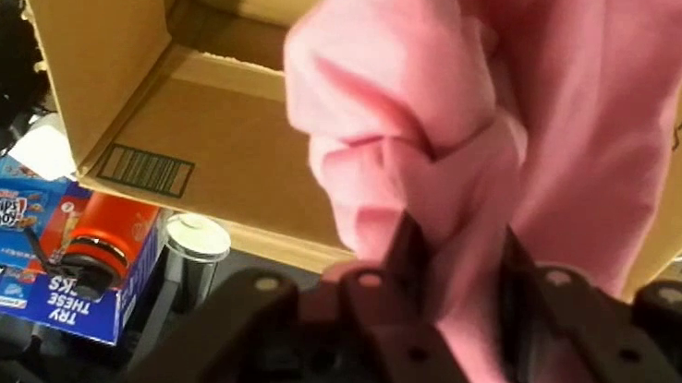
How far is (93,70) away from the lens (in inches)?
20.87

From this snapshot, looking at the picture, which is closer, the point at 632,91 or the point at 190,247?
the point at 632,91

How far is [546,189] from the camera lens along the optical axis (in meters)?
0.171

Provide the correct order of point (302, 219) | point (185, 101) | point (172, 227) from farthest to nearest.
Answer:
point (172, 227) > point (185, 101) > point (302, 219)

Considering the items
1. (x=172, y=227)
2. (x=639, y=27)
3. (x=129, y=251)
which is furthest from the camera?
(x=172, y=227)

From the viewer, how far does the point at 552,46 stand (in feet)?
0.538

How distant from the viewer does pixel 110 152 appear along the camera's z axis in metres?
0.591

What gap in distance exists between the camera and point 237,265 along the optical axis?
1163 millimetres

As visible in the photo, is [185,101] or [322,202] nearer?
[322,202]

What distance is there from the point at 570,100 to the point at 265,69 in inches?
20.58

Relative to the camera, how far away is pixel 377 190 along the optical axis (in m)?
0.156

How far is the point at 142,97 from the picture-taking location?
627 millimetres

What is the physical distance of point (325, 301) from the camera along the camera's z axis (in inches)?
4.68

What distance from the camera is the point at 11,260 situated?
0.823m

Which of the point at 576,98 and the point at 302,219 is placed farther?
the point at 302,219

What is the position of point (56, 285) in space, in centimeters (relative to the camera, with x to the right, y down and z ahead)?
(-40.6, 13.4, 96.3)

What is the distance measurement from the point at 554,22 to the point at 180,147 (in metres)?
0.482

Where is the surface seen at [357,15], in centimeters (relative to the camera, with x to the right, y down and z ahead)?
(0.4, -3.9, 14.9)

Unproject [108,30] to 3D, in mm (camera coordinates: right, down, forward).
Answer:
(-187, -129, 534)

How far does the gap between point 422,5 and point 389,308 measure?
66 millimetres

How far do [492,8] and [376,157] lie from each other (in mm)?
52

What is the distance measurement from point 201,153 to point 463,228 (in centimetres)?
48.0

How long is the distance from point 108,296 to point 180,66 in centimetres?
43.8
